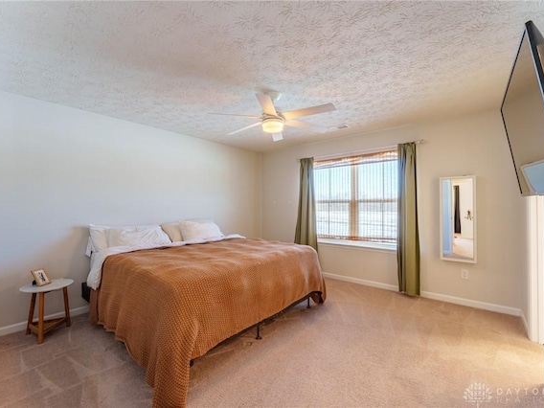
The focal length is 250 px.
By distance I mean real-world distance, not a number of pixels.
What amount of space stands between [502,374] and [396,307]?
123 cm

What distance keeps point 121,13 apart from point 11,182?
2.27 meters

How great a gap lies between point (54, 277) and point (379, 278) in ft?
14.3

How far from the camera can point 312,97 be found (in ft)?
8.95

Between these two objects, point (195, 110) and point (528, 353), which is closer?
point (528, 353)

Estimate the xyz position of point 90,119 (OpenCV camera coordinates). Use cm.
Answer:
(-231, -107, 311)

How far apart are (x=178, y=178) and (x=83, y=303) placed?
209cm

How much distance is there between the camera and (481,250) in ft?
10.7

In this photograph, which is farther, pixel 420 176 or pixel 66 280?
pixel 420 176

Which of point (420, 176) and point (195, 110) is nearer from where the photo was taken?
point (195, 110)

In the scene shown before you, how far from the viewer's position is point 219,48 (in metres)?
1.86

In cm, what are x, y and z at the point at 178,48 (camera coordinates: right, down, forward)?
(-70, -116, 186)

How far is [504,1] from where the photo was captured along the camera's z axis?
152cm

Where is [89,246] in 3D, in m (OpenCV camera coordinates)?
(-2.23, 0.52, 3.00)

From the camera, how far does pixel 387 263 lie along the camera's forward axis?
3933mm

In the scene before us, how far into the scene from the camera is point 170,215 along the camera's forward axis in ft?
12.9

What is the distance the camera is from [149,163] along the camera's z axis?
3.71m

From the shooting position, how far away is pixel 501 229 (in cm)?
312

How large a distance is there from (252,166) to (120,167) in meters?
2.64

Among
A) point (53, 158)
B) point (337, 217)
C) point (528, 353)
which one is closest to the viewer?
point (528, 353)

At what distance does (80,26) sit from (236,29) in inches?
40.1

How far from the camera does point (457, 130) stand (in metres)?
3.40

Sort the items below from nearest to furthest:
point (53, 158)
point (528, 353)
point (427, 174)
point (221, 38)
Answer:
point (221, 38)
point (528, 353)
point (53, 158)
point (427, 174)
